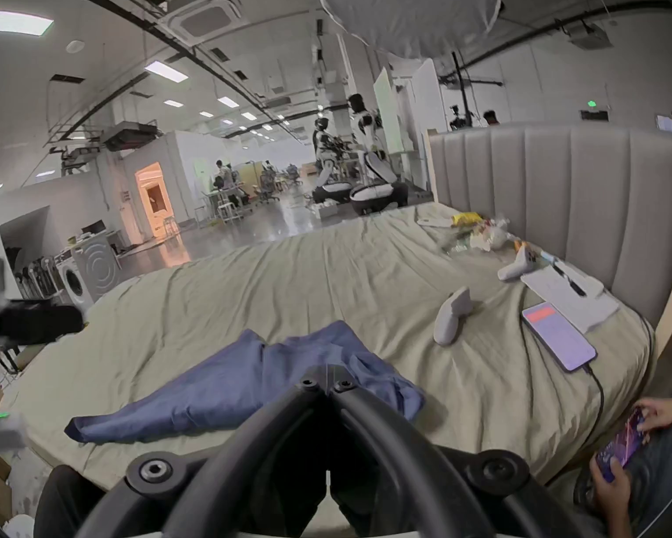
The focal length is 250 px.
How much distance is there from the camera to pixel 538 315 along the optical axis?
35.9cm

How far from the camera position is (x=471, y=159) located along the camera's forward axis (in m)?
0.77

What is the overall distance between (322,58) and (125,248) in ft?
27.64

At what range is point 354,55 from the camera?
4.66 m

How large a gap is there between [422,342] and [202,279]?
0.85 meters

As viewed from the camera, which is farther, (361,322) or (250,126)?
(250,126)

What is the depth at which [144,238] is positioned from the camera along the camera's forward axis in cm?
644.9

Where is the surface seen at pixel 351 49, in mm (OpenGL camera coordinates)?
(449, 5410, -4566)

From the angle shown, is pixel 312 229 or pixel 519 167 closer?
pixel 519 167

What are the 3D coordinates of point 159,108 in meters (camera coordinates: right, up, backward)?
(-5.651, 5.135, -5.506)

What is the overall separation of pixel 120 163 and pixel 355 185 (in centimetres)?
753.3

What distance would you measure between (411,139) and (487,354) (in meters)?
4.05

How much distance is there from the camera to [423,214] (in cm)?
104.1

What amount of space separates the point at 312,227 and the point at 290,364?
301.1cm

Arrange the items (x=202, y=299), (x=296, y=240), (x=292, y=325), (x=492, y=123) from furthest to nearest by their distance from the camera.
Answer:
(x=492, y=123) → (x=296, y=240) → (x=202, y=299) → (x=292, y=325)

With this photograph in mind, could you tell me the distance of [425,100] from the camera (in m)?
2.50

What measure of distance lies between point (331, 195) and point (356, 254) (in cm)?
341.9

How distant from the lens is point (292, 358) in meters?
0.40

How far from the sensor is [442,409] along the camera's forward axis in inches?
10.96

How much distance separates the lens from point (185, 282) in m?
0.91

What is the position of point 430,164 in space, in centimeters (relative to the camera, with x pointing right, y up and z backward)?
(47.7, 51.7, -111.6)

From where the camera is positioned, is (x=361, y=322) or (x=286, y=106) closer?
(x=361, y=322)

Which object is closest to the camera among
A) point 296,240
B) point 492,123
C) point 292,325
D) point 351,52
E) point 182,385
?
point 182,385
